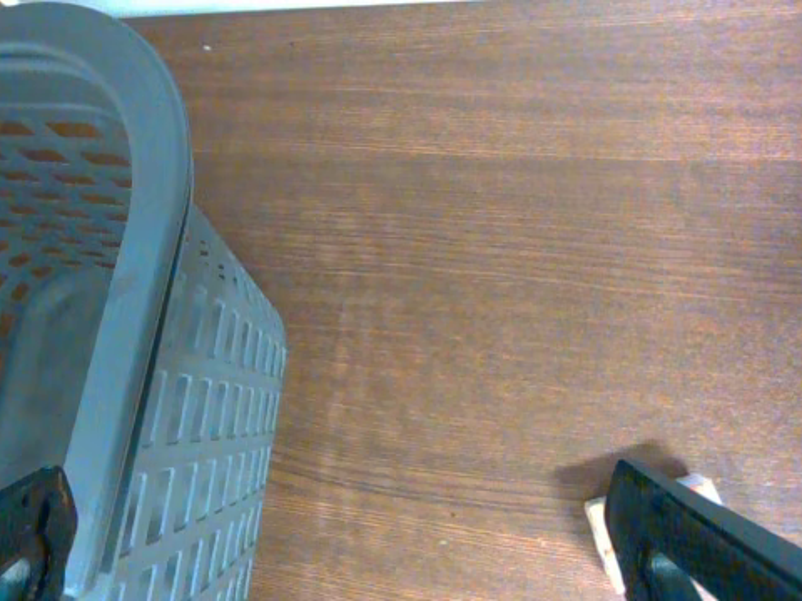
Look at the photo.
**Question:** Fingertips to the grey perforated plastic basket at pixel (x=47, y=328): how far?
**Answer:** 43.5 centimeters

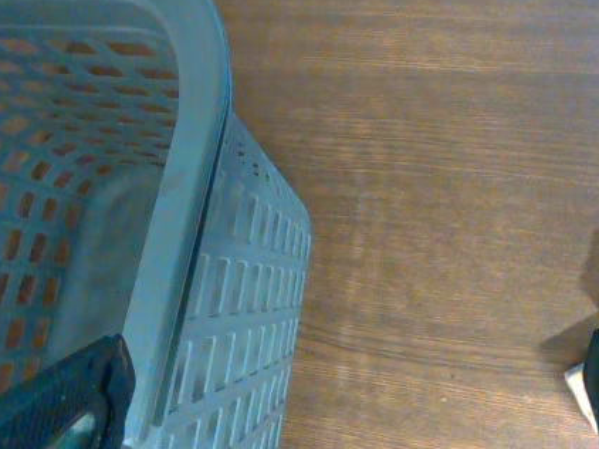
**Question:** Fingertips to the grey perforated plastic basket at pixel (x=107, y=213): how far?
**Answer:** 43.7 centimeters

